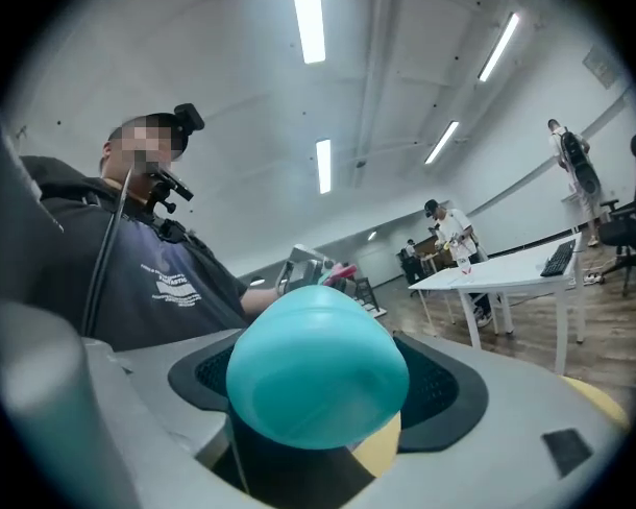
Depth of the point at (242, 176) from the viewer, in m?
Approx. 3.16 meters.

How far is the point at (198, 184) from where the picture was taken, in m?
Approx. 2.82 meters.

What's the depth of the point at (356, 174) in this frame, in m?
Approx. 3.94 meters.

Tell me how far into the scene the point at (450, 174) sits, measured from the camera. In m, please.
Approx. 3.83 meters.

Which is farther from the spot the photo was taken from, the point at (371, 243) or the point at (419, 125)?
The point at (371, 243).

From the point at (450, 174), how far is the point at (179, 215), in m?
Approx. 8.05 meters.

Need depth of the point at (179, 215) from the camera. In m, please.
Approx. 3.30 meters.

